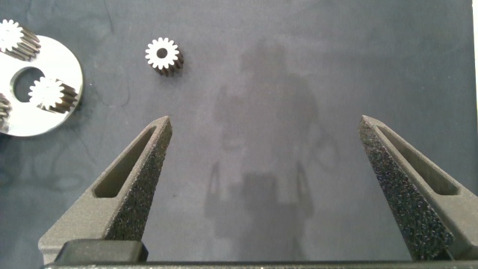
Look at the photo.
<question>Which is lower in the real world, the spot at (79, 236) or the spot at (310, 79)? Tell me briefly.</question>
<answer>The spot at (310, 79) is lower.</answer>
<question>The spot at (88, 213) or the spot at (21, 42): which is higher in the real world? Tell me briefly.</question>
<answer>The spot at (88, 213) is higher.</answer>
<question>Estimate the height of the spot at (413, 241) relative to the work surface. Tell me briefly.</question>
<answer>It's 221 mm up.</answer>
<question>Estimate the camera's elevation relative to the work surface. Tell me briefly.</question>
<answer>It's 309 mm up.</answer>
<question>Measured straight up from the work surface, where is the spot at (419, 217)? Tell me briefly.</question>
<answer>It's 226 mm up.</answer>
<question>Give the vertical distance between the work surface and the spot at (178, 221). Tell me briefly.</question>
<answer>It's 0 mm up.</answer>
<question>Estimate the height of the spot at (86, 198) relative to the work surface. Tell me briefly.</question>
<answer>Its height is 232 mm.</answer>
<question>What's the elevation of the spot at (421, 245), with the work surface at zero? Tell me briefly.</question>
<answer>Its height is 225 mm.</answer>
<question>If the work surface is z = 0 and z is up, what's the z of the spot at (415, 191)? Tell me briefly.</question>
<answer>Its height is 225 mm.</answer>
